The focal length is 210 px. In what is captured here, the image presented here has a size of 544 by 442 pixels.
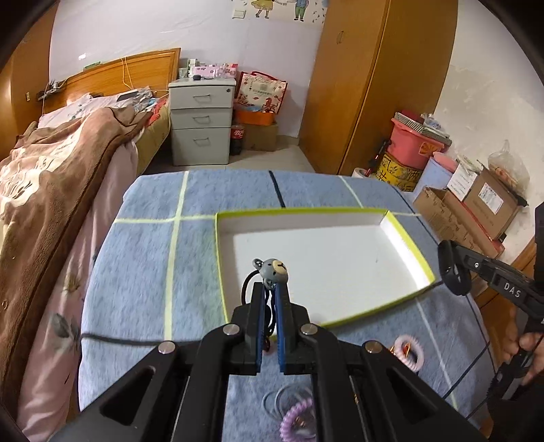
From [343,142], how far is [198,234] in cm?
105.4

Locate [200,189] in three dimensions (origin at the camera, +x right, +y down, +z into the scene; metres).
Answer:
(-0.110, -0.071, 0.318)

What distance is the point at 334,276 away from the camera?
0.795ft

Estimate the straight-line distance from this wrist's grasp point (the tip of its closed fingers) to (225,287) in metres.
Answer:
0.09

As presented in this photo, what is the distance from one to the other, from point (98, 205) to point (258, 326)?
574 millimetres

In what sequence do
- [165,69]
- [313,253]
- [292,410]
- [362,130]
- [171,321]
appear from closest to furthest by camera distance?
[292,410], [171,321], [313,253], [362,130], [165,69]

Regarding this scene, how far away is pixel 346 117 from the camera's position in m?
0.96

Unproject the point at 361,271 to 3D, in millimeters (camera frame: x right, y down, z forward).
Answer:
(122, 49, 254)

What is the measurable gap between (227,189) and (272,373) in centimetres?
27.2

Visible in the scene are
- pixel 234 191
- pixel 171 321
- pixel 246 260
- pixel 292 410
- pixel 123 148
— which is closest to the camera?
pixel 292 410

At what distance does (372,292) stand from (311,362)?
20.7 centimetres

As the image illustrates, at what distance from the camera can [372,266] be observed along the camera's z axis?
26.3cm

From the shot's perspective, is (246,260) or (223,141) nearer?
(246,260)

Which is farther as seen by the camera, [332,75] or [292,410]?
[332,75]

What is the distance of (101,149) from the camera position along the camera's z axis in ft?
1.47

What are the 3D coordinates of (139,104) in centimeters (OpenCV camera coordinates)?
(-81.6, -82.0, 94.3)

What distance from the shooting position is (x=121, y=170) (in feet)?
1.72

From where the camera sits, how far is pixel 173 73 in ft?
3.43

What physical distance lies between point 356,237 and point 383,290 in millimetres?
93

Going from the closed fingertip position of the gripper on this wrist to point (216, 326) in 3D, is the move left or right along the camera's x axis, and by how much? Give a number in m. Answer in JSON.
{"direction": "left", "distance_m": 0.049}

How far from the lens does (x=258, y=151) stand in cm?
157.7

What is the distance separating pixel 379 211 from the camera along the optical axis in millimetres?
311

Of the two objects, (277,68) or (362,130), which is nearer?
(362,130)

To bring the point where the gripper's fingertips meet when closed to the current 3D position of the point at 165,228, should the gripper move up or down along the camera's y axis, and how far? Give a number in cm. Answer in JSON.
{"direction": "up", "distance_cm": 4.2}

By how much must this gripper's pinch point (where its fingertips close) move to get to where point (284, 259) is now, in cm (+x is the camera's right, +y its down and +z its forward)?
(1.9, -0.5, 11.9)

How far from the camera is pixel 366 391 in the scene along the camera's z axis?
0.158 feet

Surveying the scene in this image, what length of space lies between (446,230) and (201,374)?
839 millimetres
